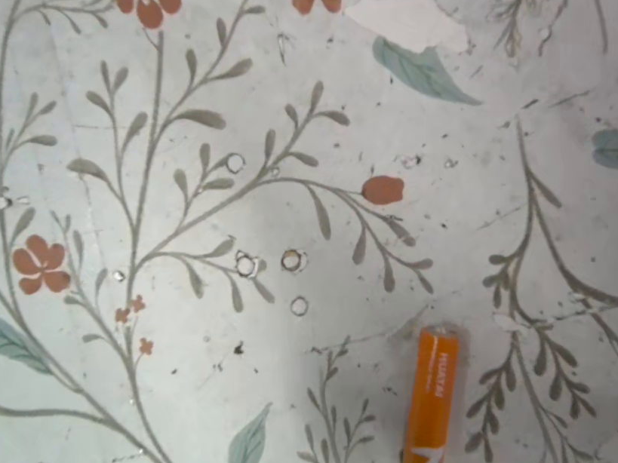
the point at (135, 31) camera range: 14.4 cm
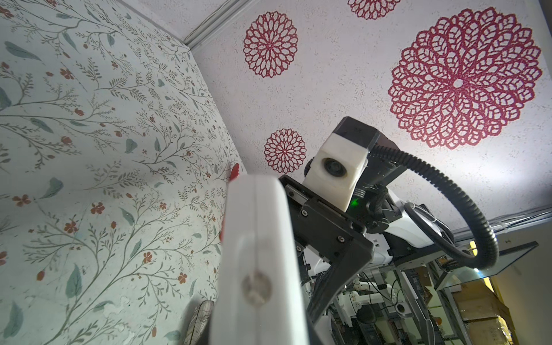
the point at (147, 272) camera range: 28.8 cm
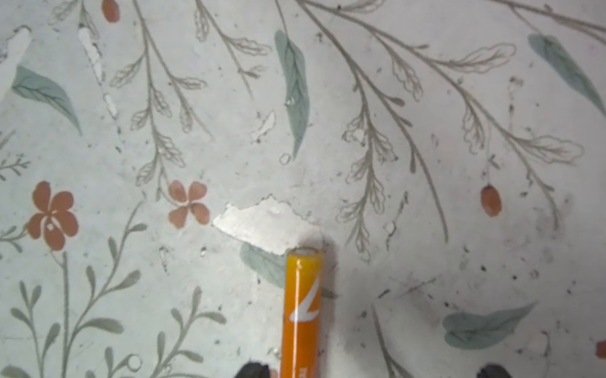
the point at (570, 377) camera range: 11.1 cm
